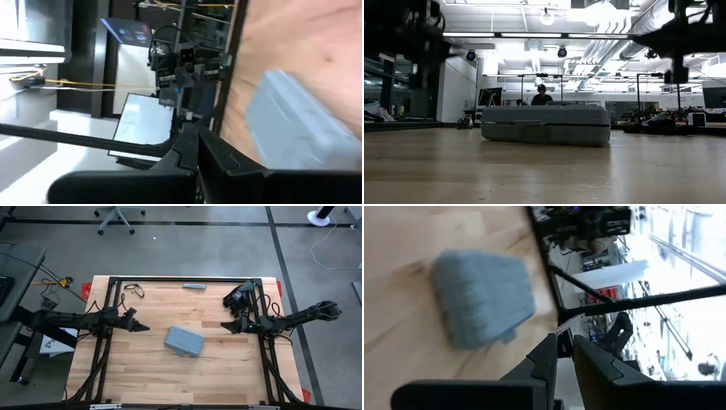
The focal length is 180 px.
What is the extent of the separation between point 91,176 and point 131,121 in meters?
3.223

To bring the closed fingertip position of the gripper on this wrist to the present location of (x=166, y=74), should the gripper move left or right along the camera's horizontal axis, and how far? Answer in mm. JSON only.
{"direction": "left", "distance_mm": 51}

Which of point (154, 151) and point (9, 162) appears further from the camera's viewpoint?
point (9, 162)

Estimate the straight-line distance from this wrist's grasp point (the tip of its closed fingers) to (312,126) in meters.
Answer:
0.177

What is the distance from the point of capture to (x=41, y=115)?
126.53 inches

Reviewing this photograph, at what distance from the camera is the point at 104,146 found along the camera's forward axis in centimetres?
79.7

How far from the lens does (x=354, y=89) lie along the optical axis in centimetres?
21.6

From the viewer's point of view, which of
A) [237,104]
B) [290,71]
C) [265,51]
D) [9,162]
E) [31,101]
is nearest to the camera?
[290,71]

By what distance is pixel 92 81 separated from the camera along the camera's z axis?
10.881 feet

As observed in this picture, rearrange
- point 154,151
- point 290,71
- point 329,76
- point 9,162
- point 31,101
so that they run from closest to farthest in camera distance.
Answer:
point 329,76 < point 290,71 < point 154,151 < point 9,162 < point 31,101

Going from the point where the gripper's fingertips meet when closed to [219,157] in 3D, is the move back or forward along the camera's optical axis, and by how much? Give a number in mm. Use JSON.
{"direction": "back", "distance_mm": 42}

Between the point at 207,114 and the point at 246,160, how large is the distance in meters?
0.689

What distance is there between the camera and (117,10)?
289.7 centimetres

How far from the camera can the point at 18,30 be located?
2.298 m

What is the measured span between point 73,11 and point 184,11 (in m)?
2.716

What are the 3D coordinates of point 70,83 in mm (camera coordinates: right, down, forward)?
(-2004, -357, 3310)

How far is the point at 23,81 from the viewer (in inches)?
112.28

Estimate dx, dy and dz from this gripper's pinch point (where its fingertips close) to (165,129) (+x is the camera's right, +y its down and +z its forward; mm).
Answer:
(-256, 409, 2909)

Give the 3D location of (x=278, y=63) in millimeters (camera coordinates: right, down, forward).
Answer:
(209, -83, 390)

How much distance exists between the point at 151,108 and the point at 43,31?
199.1cm

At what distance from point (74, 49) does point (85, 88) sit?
2.286 feet

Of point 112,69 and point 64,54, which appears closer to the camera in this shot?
point 64,54

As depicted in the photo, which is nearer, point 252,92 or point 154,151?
point 252,92

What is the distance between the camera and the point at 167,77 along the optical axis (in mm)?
513

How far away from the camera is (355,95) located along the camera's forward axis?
0.704ft

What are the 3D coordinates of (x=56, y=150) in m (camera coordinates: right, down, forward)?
(-2.288, 0.867, 3.357)

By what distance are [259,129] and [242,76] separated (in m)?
0.299
